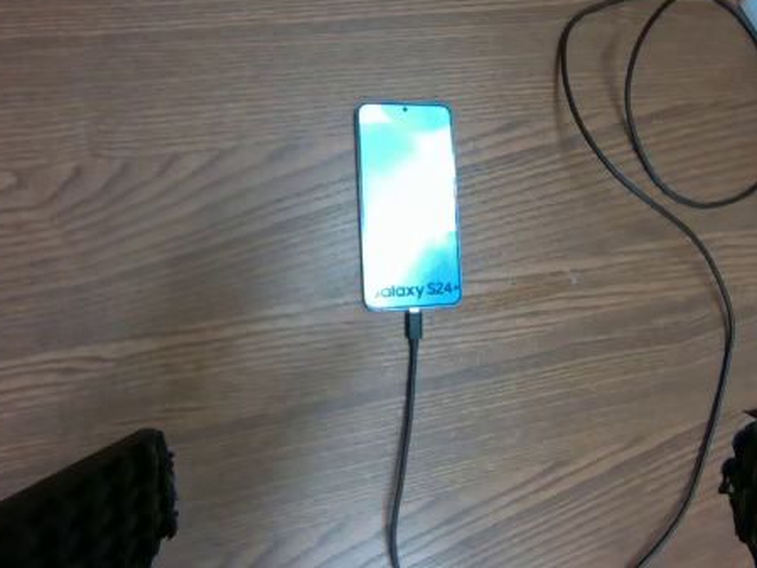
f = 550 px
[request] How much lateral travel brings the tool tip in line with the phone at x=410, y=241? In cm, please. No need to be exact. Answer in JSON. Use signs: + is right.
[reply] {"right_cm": -2}
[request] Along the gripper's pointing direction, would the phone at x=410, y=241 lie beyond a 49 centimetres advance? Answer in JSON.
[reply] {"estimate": false}
